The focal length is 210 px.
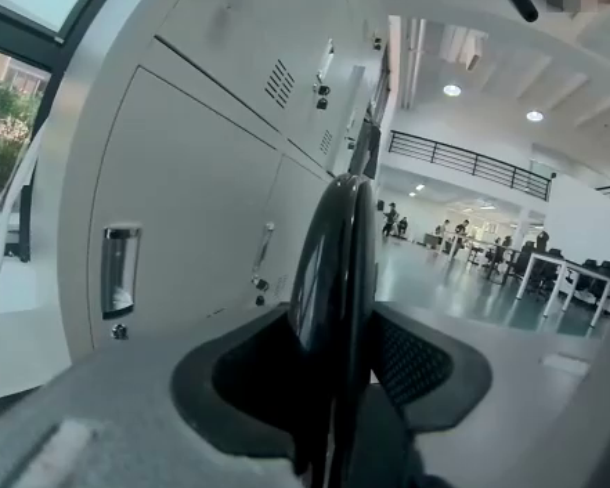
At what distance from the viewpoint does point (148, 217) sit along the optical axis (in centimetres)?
18.4

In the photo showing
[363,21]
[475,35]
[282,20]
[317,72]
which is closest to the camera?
[282,20]

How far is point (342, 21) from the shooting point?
1.016ft

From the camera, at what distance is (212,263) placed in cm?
30.3

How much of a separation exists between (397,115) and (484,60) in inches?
133.32

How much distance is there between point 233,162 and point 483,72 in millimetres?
7994

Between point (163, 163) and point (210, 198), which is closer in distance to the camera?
point (163, 163)

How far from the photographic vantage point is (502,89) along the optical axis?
3870mm

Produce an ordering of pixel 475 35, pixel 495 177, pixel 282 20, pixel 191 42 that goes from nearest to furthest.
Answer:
pixel 191 42 → pixel 282 20 → pixel 475 35 → pixel 495 177

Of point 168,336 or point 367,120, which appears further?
point 367,120

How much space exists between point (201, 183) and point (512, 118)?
30.221 feet

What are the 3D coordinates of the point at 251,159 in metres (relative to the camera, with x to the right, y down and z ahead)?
(-0.082, -0.122, 0.287)

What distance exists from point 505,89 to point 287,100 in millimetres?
8781

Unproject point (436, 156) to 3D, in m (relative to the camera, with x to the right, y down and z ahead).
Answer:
(4.473, -2.831, 5.835)

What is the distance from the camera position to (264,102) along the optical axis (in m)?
0.257

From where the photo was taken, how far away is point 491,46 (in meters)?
2.504

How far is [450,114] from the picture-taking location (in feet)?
17.049

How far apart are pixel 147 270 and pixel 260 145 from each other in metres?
0.225

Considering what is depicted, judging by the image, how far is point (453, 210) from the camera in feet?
19.568

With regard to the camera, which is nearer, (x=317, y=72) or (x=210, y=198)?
(x=210, y=198)

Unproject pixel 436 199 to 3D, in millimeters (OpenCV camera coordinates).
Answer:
(4565, -1402, 6311)

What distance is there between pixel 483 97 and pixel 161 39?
894.2cm

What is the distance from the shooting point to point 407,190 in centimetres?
668.9
